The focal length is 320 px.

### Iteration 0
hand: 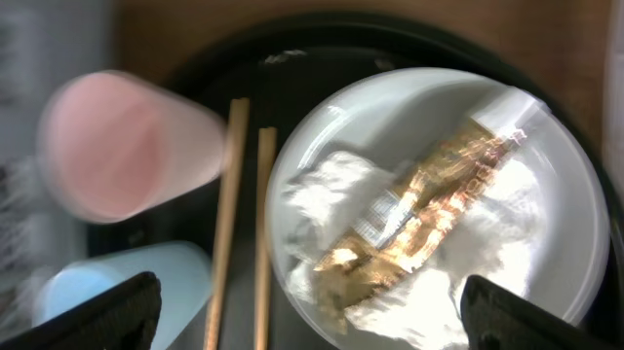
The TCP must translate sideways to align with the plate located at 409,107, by 6.3 centimeters to the right.
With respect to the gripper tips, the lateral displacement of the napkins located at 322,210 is 0.8 centimeters to the right.

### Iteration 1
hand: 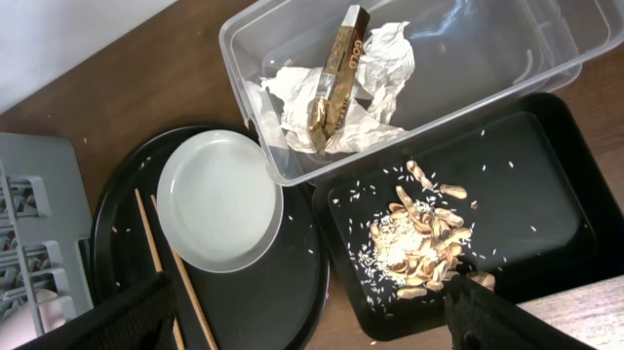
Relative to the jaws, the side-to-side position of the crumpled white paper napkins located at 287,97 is 2.8 centimeters to the left.

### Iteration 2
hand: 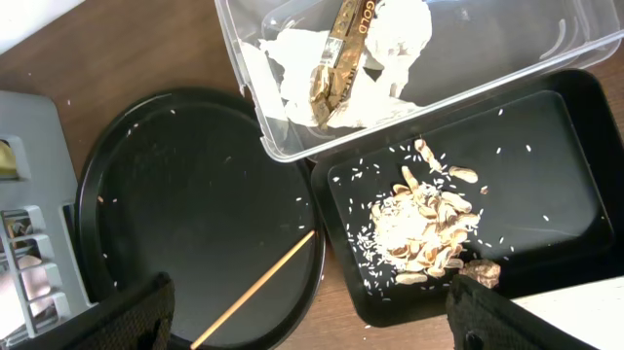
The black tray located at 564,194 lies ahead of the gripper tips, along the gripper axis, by 20.2 centimeters.
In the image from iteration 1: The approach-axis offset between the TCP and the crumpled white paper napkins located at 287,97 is 31.8 centimeters.
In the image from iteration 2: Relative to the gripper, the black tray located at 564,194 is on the right.
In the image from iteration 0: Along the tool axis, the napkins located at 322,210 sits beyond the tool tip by 11.9 centimeters.
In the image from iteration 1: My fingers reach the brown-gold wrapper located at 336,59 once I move 2.8 centimeters to the right, 4.1 centimeters up and 31.5 centimeters forward.
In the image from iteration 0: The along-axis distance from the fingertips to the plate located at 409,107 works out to 12.8 centimeters.
